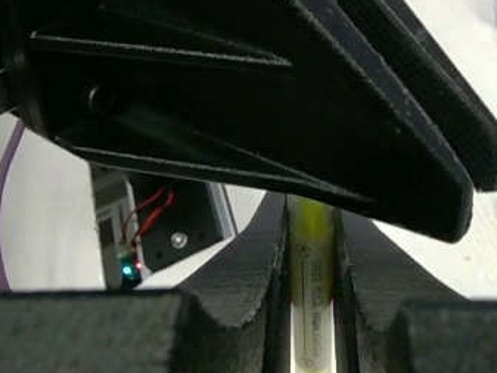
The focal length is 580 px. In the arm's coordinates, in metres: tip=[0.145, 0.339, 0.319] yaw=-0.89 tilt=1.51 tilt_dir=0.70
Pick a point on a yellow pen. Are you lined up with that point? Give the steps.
Yellow pen: at (311, 314)
Going straight down, the gripper lands at: (314, 178)
Offset right in the picture ~ 0.000 m
Offset up in the picture ~ -0.036 m
Picture right, in the arm's axes = (cos(yaw), sin(yaw)) = (cos(-0.89), sin(-0.89)) = (0.629, -0.777)
Picture up, in the arm's axes = (-sin(yaw), cos(yaw)) = (0.777, 0.629)
Move = offset right * picture right + offset up * picture up = 0.000 * (0.629, -0.777) + (-0.036) * (0.777, 0.629) = (-0.028, -0.023) m
New position = tip + move = (0.145, 0.339) + (-0.028, -0.023) = (0.117, 0.316) m
Length of the move = sqrt((-0.028)**2 + (-0.023)**2) = 0.036 m
Lined up (within 0.02 m)? 0.036 >= 0.02, so no
